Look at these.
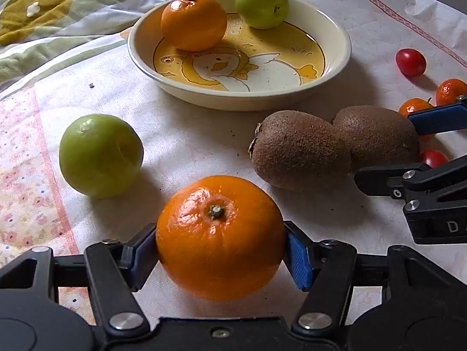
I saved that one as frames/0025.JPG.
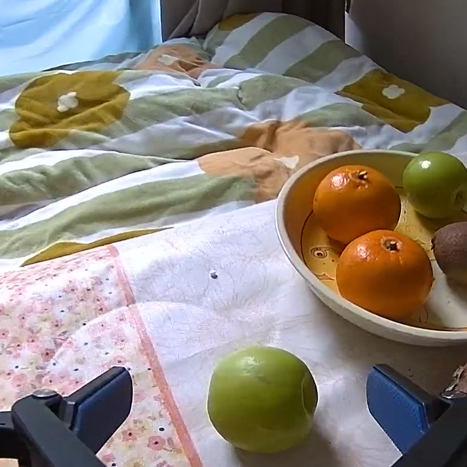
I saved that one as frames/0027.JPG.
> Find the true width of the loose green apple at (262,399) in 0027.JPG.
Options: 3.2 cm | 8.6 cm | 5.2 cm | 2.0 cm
5.2 cm
